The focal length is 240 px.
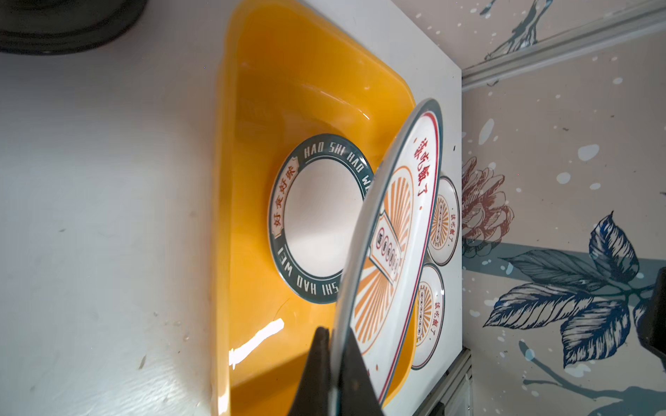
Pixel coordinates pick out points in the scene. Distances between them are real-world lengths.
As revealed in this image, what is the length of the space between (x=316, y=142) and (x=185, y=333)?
20.1 centimetres

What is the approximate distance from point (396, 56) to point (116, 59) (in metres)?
0.387

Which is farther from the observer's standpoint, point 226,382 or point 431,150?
point 431,150

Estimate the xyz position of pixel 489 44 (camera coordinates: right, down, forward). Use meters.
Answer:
(0.364, -0.358, 0.544)

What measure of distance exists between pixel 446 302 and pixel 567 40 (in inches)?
23.78

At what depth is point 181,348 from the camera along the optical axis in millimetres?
192

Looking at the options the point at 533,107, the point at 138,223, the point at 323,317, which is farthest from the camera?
the point at 533,107

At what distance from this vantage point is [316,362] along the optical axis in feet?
0.247

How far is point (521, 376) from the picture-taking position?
61.1cm

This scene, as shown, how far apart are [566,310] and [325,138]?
0.666m

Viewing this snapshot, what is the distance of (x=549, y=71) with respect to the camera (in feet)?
1.789

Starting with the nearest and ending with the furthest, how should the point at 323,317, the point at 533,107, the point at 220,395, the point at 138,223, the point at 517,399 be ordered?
the point at 220,395, the point at 138,223, the point at 323,317, the point at 533,107, the point at 517,399

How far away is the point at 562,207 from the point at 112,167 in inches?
30.17

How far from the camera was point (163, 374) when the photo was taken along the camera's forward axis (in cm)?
18.4

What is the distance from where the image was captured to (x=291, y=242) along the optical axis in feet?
0.788

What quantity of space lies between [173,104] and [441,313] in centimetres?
57.5

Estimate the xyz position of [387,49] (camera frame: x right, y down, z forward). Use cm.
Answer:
(9.0, -24.6, 38.6)

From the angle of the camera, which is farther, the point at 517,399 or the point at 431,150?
the point at 517,399

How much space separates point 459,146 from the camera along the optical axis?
2.021 feet

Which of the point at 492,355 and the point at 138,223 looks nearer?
the point at 138,223

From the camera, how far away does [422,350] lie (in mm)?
473

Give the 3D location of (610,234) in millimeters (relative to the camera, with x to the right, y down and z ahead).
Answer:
(564, 51, 484)

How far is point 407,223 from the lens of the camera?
193 mm
